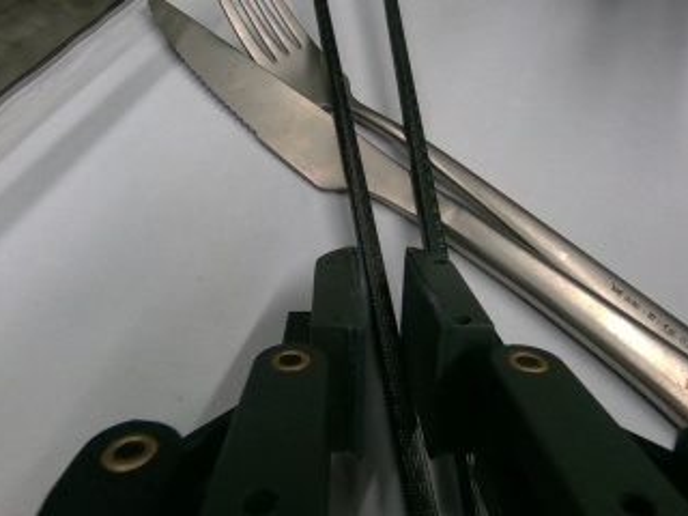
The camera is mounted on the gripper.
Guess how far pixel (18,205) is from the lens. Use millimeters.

119 millimeters

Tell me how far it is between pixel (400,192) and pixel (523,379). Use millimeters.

76 millimeters

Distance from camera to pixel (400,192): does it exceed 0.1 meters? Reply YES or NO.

YES

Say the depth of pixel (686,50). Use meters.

0.193 meters

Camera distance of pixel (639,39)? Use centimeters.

19.2 centimeters

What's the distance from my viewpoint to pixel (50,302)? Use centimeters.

10.8 centimeters

